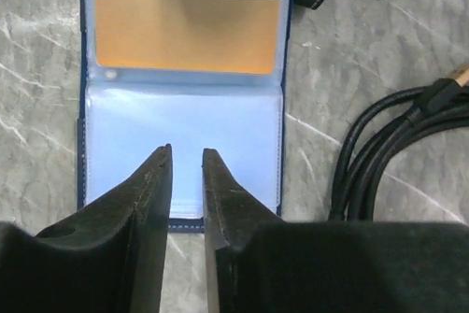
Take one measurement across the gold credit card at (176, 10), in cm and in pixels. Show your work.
Physical span ≈ 8.6 cm
Edges: (94, 8), (279, 14)
Apparent span = sqrt((279 - 94)^2 + (14 - 8)^2) = 185 px
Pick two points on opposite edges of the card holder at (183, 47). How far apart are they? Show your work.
Physical span ≈ 10.0 cm
Edges: (82, 70), (284, 71)
Apparent span = sqrt((284 - 82)^2 + (71 - 70)^2) = 202 px
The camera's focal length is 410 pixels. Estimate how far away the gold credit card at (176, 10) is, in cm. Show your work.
Distance = focal length * physical span / apparent span = 410 * 8.6 / 185 = 19.1 cm
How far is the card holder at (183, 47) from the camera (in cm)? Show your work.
Distance = focal length * physical span / apparent span = 410 * 10.0 / 202 = 20.3 cm
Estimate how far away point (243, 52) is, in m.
0.191
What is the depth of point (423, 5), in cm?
20.8
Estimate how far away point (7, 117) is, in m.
0.210
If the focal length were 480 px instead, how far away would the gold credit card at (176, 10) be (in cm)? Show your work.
Distance = focal length * physical span / apparent span = 480 * 8.6 / 185 = 22.3 cm
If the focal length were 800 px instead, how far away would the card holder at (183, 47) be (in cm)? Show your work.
Distance = focal length * physical span / apparent span = 800 * 10.0 / 202 = 39.6 cm
